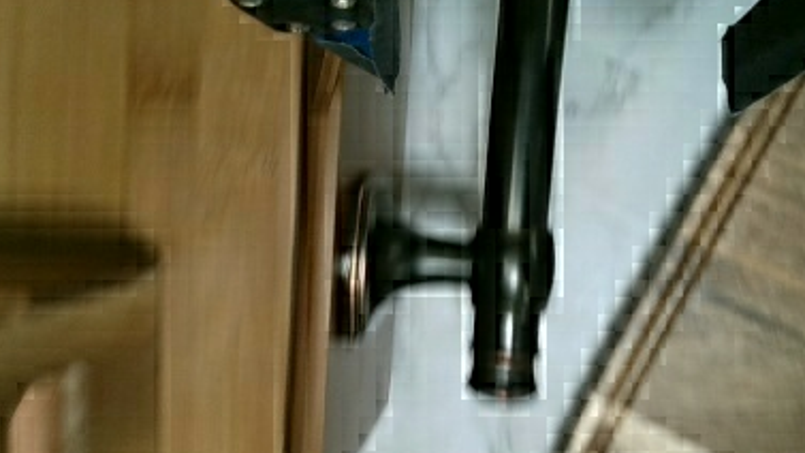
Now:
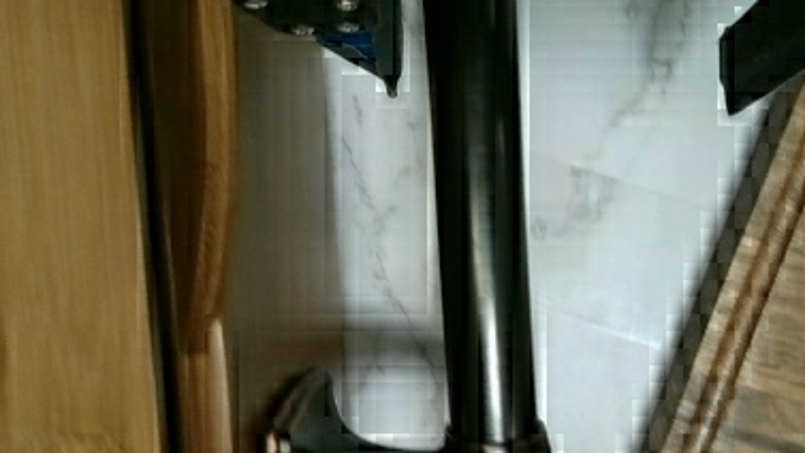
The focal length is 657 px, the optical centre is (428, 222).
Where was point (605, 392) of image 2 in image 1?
[604, 250]
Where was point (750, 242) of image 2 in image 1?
[739, 135]
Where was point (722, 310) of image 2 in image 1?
[707, 191]
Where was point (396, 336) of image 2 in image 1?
[442, 186]
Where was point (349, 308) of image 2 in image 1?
[406, 157]
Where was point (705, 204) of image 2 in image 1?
[711, 104]
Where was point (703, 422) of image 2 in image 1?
[681, 280]
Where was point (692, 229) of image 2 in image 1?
[697, 125]
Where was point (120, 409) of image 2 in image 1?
[273, 128]
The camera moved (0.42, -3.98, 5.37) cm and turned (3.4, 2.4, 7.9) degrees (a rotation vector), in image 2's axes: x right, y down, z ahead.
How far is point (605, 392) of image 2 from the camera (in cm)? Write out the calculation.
Same point in image 1: (604, 250)
Lens distortion: small
Corrected for the turn = (604, 250) rotated by (-3.4, -2.4, -7.9) degrees = (580, 266)
Disparity in y = 266 - 392 = -126 px
Pixels from centre = 266 - 222 = 44 px
Depth = (focal length × move down - pixels from centre × move ahead) / disparity = (657 × (-3.98) - 44 × 5.37) / (-126) = (-2614.86 - 236.28) / (-126) = -2851.14 / (-126) = 22.6 cm
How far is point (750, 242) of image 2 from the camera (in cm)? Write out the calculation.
Same point in image 1: (739, 135)
Lens distortion: small
Corrected for the turn = (739, 135) rotated by (-3.4, -2.4, -7.9) degrees = (692, 137)
Disparity in y = 137 - 242 = -105 px
Pixels from centre = 137 - 222 = -85 px
Depth = (focal length × move down - pixels from centre × move ahead) / disparity = (657 × (-3.98) - (-85) × 5.37) / (-105) = (-2614.86 - (-456.45)) / (-105) = -2158.41 / (-105) = 20.6 cm
